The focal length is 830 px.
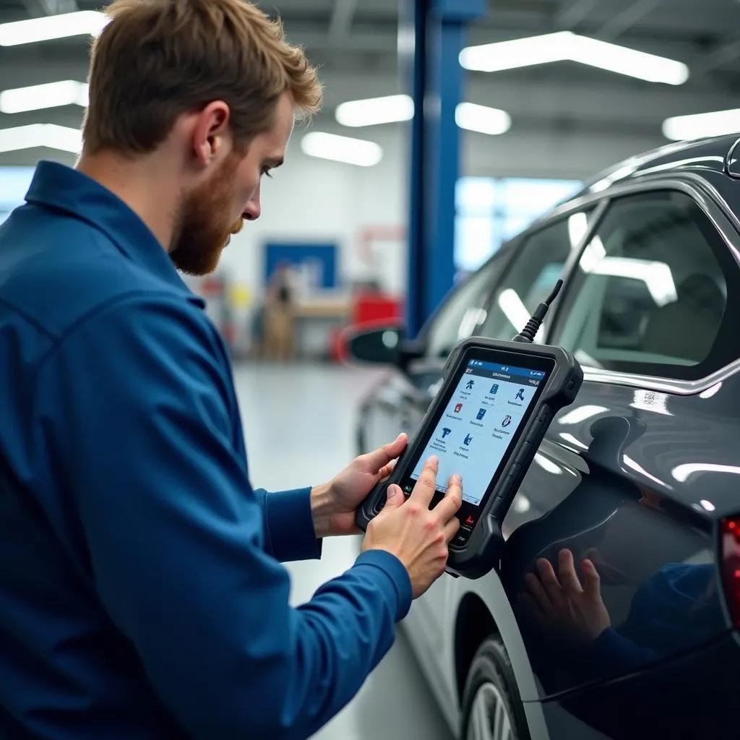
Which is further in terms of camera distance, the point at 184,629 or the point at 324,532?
the point at 324,532

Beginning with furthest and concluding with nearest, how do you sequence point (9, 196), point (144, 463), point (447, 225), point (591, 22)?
point (9, 196) > point (591, 22) > point (447, 225) > point (144, 463)

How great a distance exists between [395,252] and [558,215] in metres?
16.6

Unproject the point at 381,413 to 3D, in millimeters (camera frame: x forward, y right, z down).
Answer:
(3098, 45, 164)

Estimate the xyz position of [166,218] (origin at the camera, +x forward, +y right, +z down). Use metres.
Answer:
(0.98, -0.24, -0.18)

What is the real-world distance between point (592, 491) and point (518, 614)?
236 millimetres

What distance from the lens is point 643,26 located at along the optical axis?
37.5 ft

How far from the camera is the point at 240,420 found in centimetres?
97

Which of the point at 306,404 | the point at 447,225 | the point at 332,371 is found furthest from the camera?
the point at 332,371

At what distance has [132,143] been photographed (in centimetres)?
94

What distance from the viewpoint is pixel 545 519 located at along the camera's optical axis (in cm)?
124

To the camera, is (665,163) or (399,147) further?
(399,147)

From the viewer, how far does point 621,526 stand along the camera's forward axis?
1072mm

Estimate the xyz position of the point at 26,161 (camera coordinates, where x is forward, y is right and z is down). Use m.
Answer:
(17.22, -7.17, -4.35)

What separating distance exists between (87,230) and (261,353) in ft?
49.8

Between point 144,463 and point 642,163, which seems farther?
point 642,163

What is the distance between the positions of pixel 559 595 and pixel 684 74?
1312 cm

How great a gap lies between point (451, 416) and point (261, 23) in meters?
0.67

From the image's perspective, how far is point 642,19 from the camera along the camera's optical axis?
11.1m

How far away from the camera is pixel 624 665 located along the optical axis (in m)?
1.00

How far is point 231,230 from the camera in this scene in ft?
3.59

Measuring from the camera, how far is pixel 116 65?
3.09 feet

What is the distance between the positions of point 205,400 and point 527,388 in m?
0.57
